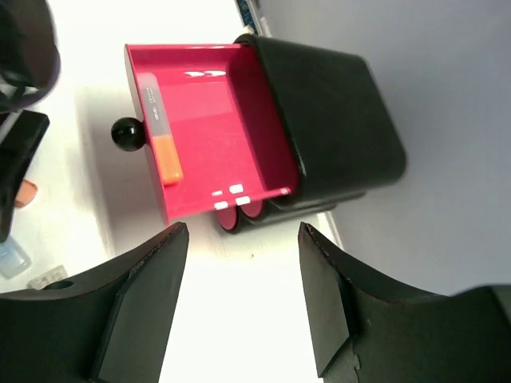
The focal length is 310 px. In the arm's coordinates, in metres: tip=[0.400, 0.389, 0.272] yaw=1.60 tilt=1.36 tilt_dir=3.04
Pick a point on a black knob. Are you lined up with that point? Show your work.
Black knob: pixel (128, 132)
Where the gripper would land if lowered vertically: (130, 292)
Gap right in the picture ≈ -0.048 m
Gap up in the picture ≈ 0.115 m
Picture right, in the arm's axes = (cos(yaw), sin(yaw)) = (cos(1.60), sin(1.60)) = (-0.029, 1.000)
Picture up, in the arm's axes = (-sin(yaw), cos(yaw)) = (-1.000, -0.029)
Move = gap right × picture right + gap up × picture up = -0.048 × (-0.029, 1.000) + 0.115 × (-1.000, -0.029) = (-0.114, -0.051) m
New position = tip + move = (0.400, 0.389) + (-0.114, -0.051) = (0.286, 0.338) m
Distance to move = √((-0.114)² + (-0.051)²) = 0.125 m
Lined up (within 0.02 m)? 0.125 ≥ 0.02, so no
